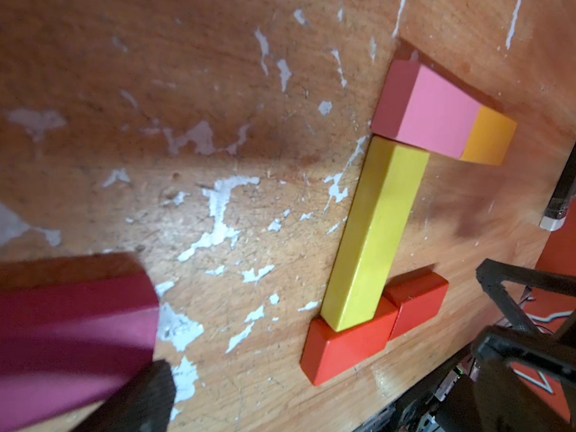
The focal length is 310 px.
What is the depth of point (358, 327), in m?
0.163
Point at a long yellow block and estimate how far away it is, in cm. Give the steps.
Pixel: (395, 165)
Endpoints: (341, 330), (401, 143)
Apparent size = √((401 - 341)² + (330 - 143)²) = 196 px
Physical size ≈ 8.9 cm
Depth = focal length · physical size / apparent size = 310 · 8.9 / 196 = 14.1 cm
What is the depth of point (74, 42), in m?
0.067
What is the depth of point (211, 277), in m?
0.111
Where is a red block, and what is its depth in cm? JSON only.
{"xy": [332, 350], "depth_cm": 15.5}
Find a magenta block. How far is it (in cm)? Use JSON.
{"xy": [426, 114], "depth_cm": 13.3}
